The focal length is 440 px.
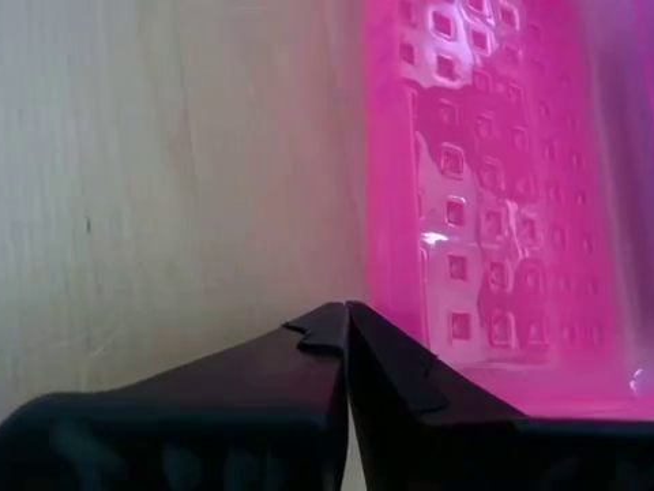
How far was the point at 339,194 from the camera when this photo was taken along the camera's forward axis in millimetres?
133

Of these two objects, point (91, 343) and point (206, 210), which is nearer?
point (91, 343)

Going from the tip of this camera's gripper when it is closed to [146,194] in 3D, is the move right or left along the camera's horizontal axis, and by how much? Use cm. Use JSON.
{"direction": "left", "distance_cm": 4.5}

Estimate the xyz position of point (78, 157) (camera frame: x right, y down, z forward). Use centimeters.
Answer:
(-5.8, -2.0, 9.8)

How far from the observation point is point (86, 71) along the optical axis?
0.340 feet

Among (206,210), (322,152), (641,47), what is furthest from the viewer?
(641,47)

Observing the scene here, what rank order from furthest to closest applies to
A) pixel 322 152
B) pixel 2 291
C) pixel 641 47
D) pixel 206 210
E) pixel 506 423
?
pixel 641 47 > pixel 322 152 > pixel 206 210 > pixel 2 291 > pixel 506 423

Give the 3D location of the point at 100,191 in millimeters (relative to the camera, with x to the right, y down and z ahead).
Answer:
(-52, -12, 98)

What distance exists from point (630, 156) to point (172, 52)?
19.9 centimetres

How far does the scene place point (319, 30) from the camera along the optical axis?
14.2cm

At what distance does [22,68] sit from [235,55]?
0.177ft

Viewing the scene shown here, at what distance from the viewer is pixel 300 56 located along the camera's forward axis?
13.6 cm

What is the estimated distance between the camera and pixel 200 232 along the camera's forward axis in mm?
107

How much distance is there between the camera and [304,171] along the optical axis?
12.8cm

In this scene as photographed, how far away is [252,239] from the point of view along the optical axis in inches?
4.49

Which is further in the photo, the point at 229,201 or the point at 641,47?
the point at 641,47

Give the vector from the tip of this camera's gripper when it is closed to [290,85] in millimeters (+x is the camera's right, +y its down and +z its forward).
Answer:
(-12, -68, 22)

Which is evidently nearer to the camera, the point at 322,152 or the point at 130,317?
the point at 130,317

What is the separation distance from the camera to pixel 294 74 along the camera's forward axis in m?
0.13

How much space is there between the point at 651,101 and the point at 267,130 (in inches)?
7.36

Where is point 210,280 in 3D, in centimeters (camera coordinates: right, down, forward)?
(-2.8, 0.8, 10.5)

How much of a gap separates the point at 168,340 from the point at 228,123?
0.06m

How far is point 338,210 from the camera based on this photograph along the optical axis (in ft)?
0.43

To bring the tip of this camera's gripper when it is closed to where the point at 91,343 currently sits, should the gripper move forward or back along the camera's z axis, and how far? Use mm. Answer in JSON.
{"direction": "back", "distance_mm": 22}

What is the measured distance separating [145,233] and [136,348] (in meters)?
0.03

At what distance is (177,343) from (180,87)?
66 millimetres

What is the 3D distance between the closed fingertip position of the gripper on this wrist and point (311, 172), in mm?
46
